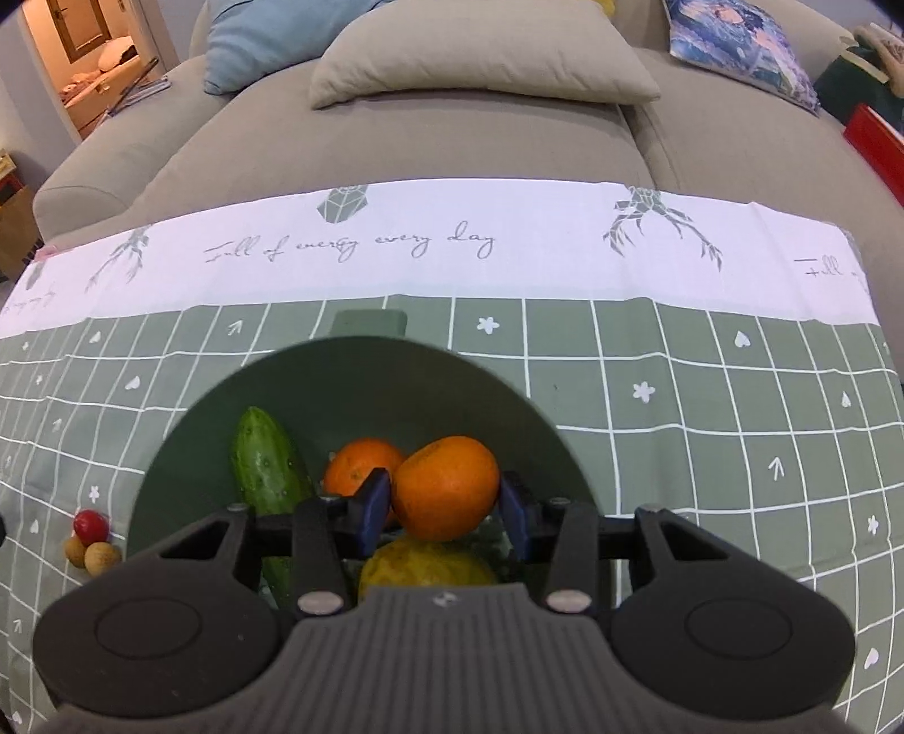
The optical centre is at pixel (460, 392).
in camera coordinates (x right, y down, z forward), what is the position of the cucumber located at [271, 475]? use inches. [-3.0, 1.6, 6.6]
